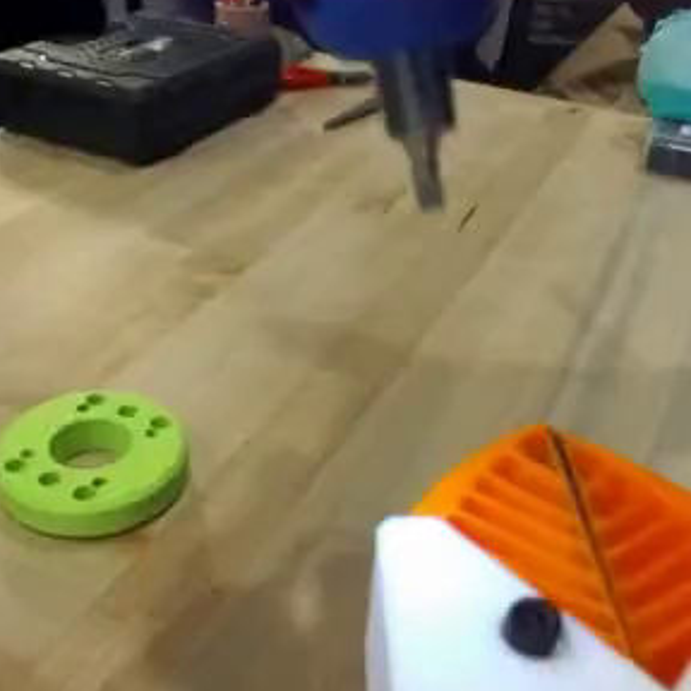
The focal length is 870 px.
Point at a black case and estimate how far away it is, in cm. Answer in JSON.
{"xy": [130, 92], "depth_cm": 69.4}
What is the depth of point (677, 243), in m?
0.66
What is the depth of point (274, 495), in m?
0.42
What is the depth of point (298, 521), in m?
0.40
